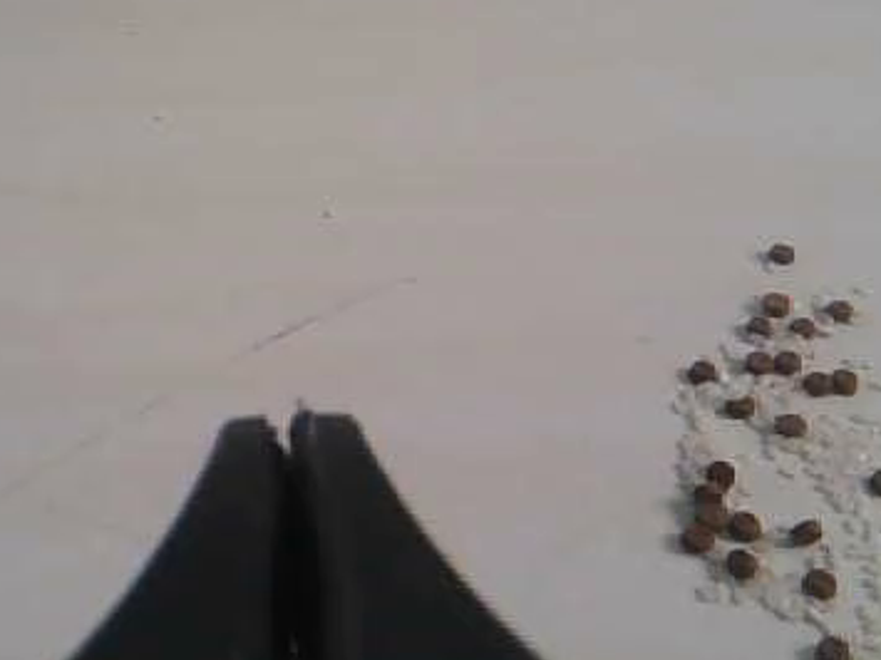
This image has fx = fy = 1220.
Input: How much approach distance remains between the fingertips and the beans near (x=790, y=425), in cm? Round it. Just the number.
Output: 20
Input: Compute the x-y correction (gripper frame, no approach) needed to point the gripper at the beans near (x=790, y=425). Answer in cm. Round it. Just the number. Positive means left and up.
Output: (-14, -11)
